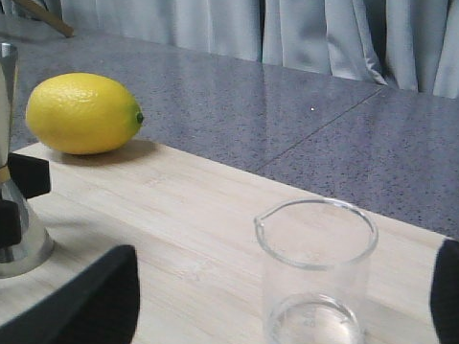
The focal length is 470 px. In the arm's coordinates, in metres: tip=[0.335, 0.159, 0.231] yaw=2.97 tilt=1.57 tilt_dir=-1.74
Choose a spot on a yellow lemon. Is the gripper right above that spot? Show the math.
Yellow lemon: at (82, 114)
Going straight down, the gripper lands: below the picture
Error right in the picture ≈ -0.149 m
Error up in the picture ≈ 0.231 m
Picture right, in the arm's axes = (cos(yaw), sin(yaw)) = (cos(2.97), sin(2.97)) = (-0.985, 0.171)
Picture up, in the arm's axes = (-sin(yaw), cos(yaw)) = (-0.171, -0.985)
Move = error right × picture right + error up × picture up = -0.149 × (-0.985, 0.171) + 0.231 × (-0.171, -0.985) = (0.107, -0.253) m
Target = tip + move = (0.335, 0.159) + (0.107, -0.253) = (0.442, -0.094) m
Length of the move = √(0.107² + (-0.253)²) = 0.275 m
Lined up (within 0.02 m)? 0.275 ≥ 0.02, so no
